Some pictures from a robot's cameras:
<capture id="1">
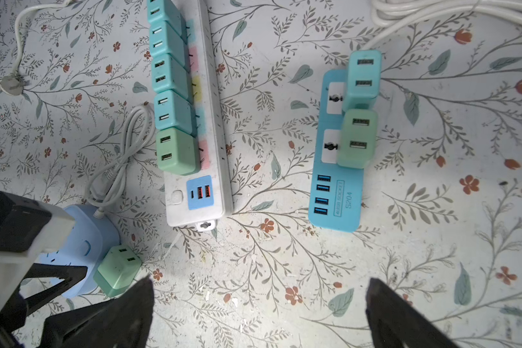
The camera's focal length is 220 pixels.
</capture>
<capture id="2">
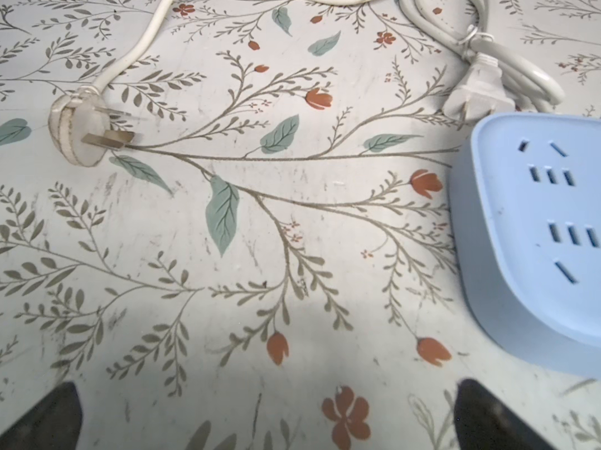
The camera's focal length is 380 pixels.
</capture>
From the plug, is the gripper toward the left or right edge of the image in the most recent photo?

left

